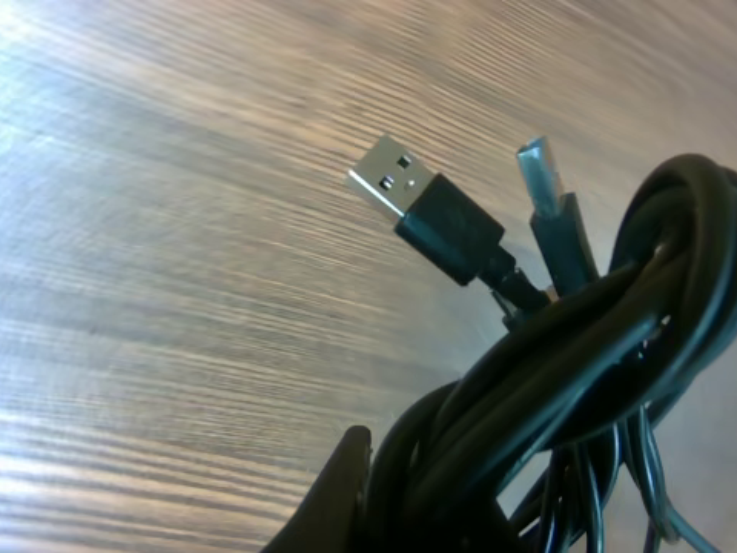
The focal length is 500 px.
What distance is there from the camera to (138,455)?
0.195 m

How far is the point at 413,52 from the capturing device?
201mm

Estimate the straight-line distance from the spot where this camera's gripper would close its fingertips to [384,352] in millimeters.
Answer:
120

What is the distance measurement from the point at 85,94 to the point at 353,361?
0.138 meters

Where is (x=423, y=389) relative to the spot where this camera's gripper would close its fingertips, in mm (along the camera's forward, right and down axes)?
(126, 18, 16)

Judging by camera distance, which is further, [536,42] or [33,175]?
[536,42]

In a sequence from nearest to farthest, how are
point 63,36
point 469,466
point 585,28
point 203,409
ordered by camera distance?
point 469,466 < point 63,36 < point 203,409 < point 585,28

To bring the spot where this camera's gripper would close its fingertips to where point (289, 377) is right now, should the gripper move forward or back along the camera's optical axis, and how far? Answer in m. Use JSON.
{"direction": "forward", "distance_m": 0.111}

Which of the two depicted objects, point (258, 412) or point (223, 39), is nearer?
point (223, 39)

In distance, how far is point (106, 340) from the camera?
0.187 metres

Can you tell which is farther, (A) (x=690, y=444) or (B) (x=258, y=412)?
(A) (x=690, y=444)

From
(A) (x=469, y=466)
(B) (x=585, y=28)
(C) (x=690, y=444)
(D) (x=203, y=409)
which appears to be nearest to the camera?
(A) (x=469, y=466)

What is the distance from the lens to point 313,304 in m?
0.204

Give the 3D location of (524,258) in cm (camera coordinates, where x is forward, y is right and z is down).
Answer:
(22.7, 7.2, -0.8)

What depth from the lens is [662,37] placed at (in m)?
0.230

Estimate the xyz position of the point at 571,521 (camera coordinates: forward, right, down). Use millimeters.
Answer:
(105, 45, 54)

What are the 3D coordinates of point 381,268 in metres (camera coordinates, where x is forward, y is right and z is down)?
(0.209, 0.006, -0.004)

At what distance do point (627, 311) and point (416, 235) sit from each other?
51mm

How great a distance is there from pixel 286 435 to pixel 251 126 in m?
0.123

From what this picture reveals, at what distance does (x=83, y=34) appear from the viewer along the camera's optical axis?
0.172 m

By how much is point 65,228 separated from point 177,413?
0.078 meters

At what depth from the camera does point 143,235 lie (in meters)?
0.185

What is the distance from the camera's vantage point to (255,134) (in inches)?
7.48

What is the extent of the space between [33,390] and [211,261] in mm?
75

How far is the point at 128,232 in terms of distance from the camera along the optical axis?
0.184 meters

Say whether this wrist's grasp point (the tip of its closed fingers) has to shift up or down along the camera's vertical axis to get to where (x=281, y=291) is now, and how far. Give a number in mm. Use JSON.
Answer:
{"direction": "up", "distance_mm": 28}

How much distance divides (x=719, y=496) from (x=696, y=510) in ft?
0.061
